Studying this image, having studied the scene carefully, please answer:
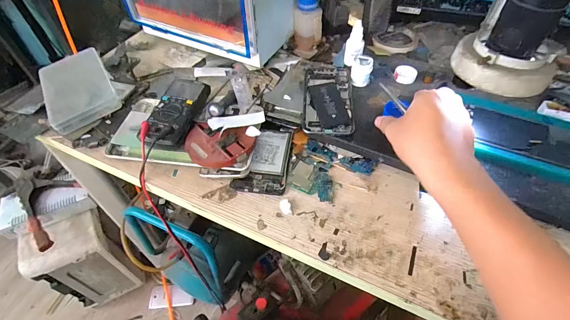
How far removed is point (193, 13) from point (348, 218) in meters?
0.41

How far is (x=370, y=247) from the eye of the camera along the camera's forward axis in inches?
14.10

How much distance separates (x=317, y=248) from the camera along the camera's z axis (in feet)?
1.18

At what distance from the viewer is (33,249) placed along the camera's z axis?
0.76 metres

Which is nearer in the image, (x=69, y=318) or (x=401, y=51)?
(x=401, y=51)

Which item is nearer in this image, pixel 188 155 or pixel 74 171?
pixel 188 155

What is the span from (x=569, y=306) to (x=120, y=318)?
114.6 cm

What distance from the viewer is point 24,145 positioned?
136.2 cm

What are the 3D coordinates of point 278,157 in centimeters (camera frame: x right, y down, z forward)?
(-0.9, -0.3, 43.6)

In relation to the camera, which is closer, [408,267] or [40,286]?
[408,267]

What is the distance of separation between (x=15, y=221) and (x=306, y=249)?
0.82 meters

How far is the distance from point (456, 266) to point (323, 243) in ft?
0.48

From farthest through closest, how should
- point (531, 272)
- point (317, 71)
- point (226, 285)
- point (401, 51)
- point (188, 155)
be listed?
point (226, 285) > point (401, 51) > point (317, 71) > point (188, 155) > point (531, 272)

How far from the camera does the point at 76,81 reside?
1.703ft

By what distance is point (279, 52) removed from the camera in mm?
597

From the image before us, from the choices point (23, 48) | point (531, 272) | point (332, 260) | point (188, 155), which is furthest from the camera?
point (23, 48)

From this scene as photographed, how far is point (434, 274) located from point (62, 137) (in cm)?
53.4

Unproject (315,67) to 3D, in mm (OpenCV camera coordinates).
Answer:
(53, -160, 536)

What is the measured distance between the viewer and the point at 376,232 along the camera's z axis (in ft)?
1.21

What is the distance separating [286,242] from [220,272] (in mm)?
524

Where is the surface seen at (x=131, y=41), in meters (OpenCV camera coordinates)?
(-0.309, -0.241, 0.627)

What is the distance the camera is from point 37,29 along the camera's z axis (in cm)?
137.0

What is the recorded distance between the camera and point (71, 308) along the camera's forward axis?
1000 millimetres
